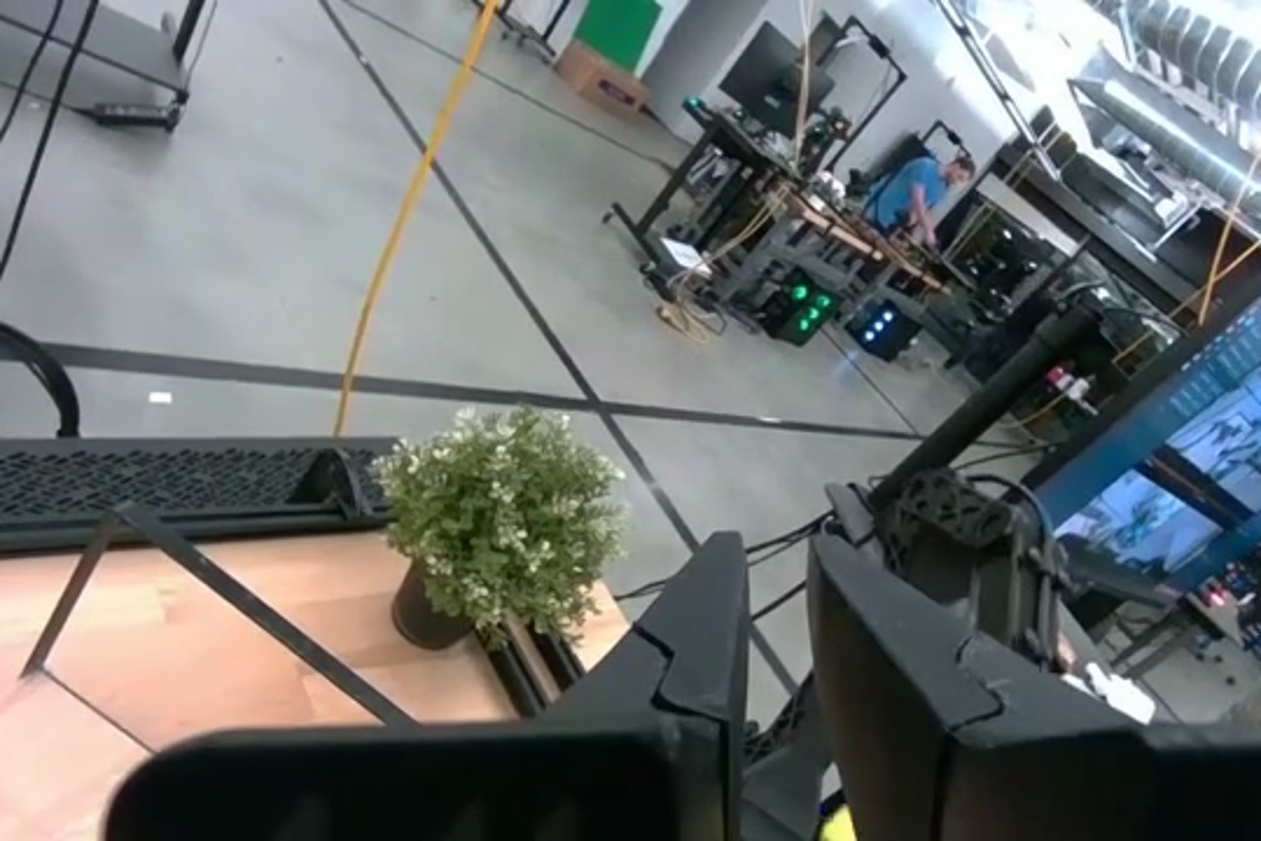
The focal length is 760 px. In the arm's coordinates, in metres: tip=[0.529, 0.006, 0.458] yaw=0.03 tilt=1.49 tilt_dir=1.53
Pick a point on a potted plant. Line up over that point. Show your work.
Potted plant: at (507, 522)
Where the gripper would land: below the image
Gap right in the image ≈ 0.028 m
Gap up in the image ≈ 0.342 m
Image right, in the arm's axes = (cos(yaw), sin(yaw)) = (cos(0.03), sin(0.03)) = (1.000, 0.030)
Image up, in the arm's axes = (-sin(yaw), cos(yaw)) = (-0.030, 1.000)
Move = gap right × image right + gap up × image up = 0.028 × (1.000, 0.030) + 0.342 × (-0.030, 1.000) = (0.018, 0.343) m
Goal = tip + move = (0.529, 0.006) + (0.018, 0.343) = (0.547, 0.349) m
Length of the move = √(0.018² + 0.343²) = 0.343 m
Lined up already (within 0.02 m)? 0.343 ≥ 0.02, so no
